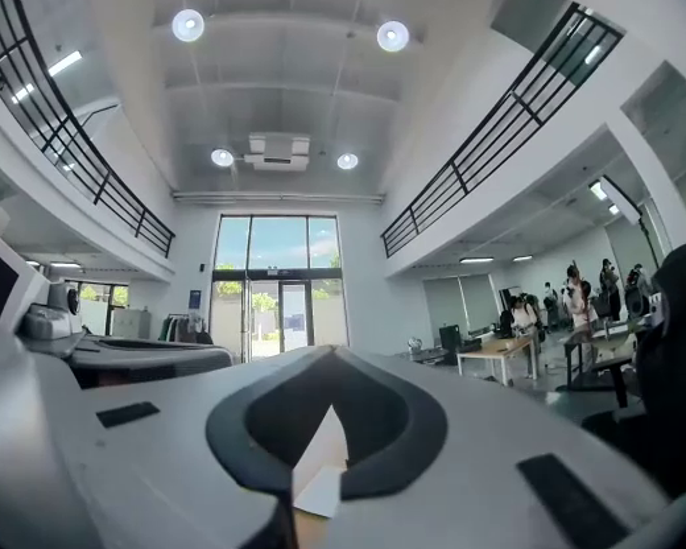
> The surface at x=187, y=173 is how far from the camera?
412.9 cm
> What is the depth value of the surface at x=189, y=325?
338.7 cm
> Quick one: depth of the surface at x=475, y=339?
476.7 cm
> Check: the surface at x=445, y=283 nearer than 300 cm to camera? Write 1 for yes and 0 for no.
0
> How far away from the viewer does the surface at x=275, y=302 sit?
446.8 cm
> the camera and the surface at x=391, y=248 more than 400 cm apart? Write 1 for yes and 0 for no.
1
